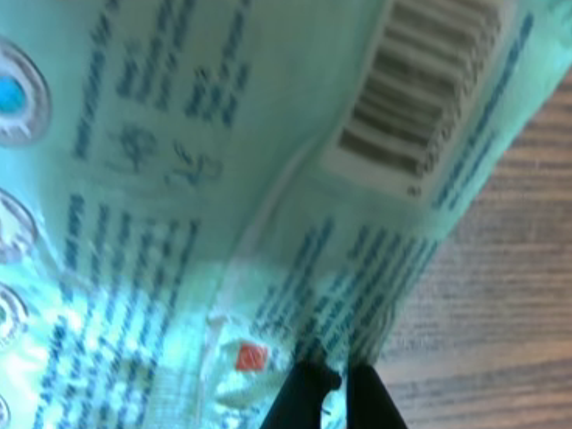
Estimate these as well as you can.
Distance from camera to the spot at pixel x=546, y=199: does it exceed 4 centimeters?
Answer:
yes
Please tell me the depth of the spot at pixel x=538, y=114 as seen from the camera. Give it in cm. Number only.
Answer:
8.5
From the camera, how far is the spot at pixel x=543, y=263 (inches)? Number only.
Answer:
4.1
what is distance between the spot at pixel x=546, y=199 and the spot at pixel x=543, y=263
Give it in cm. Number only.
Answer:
1.7
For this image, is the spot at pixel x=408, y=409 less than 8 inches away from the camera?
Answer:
yes
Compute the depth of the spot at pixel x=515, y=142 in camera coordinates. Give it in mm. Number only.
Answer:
89
